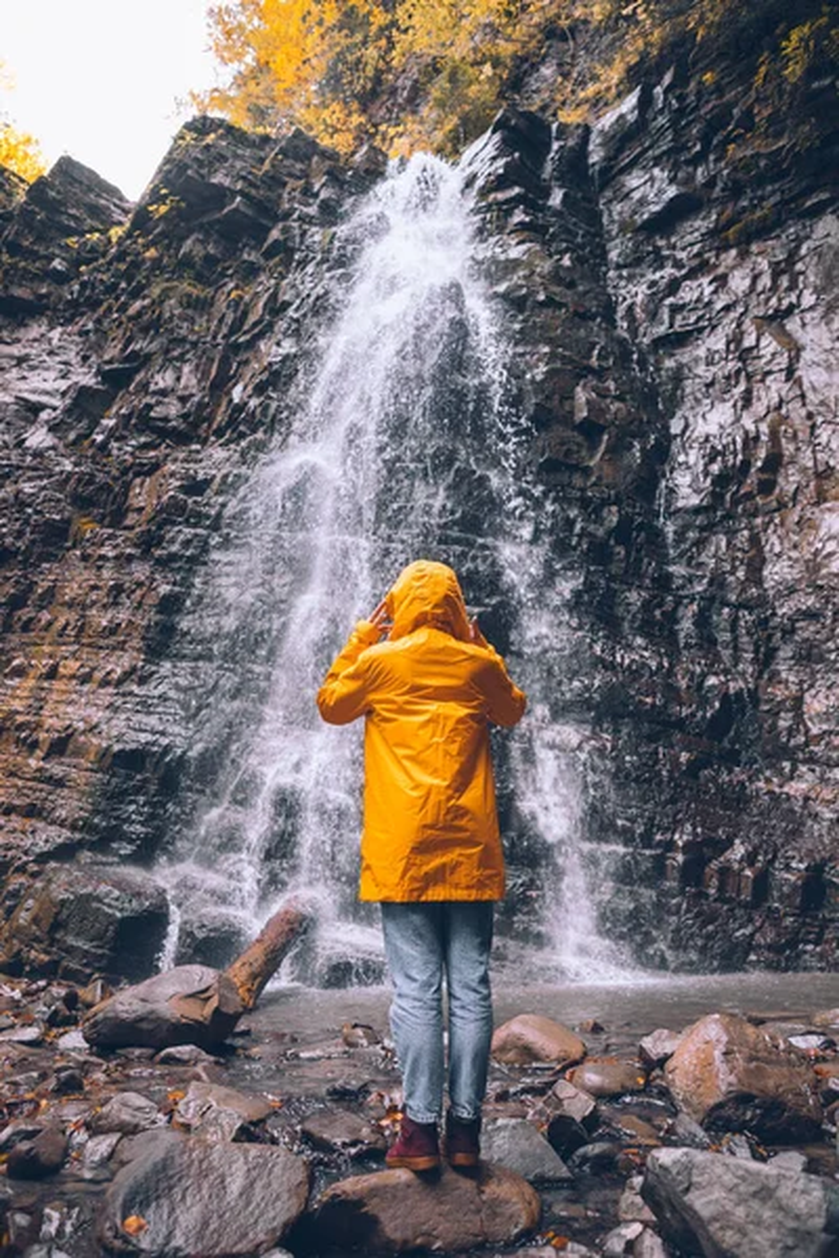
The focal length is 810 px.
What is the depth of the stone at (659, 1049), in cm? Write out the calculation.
Edge pixels: (638, 1044), (678, 1044)
Physical span ~ 24.3 cm
Apparent span = 678 - 638 = 40 px
Distance from the camera = focal length * physical span / apparent span = 810 * 24.3 / 40 = 492.1 cm
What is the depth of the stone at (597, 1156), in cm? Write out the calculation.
Edge pixels: (569, 1162), (619, 1162)
Physical span ~ 22.3 cm
Apparent span = 619 - 569 = 50 px
Distance from the camera = focal length * physical span / apparent span = 810 * 22.3 / 50 = 361.3 cm
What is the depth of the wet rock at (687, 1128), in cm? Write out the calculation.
Edge pixels: (673, 1119), (709, 1148)
Physical span ~ 22.1 cm
Apparent span = sqrt((709 - 673)**2 + (1148 - 1119)**2) = 46 px
Distance from the camera = focal length * physical span / apparent span = 810 * 22.1 / 46 = 389.2 cm
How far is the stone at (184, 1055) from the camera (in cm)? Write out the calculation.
Edge pixels: (153, 1058), (216, 1058)
Physical span ~ 38.2 cm
Apparent span = 216 - 153 = 63 px
Distance from the camera = focal length * physical span / apparent span = 810 * 38.2 / 63 = 491.1 cm
